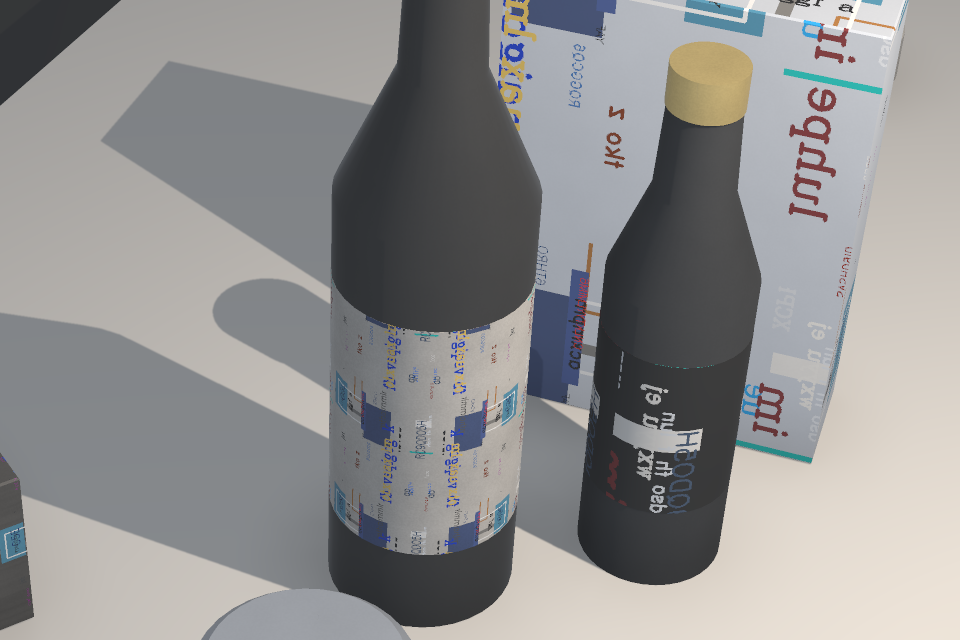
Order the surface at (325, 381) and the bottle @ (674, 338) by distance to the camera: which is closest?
bottle @ (674, 338)
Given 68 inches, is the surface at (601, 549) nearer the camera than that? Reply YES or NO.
YES
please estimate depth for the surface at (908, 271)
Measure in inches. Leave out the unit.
42.7
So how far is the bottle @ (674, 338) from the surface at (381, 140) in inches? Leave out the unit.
5.6
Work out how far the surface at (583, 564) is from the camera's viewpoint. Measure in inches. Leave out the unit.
35.8
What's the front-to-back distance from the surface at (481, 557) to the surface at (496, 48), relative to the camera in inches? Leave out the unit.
14.5
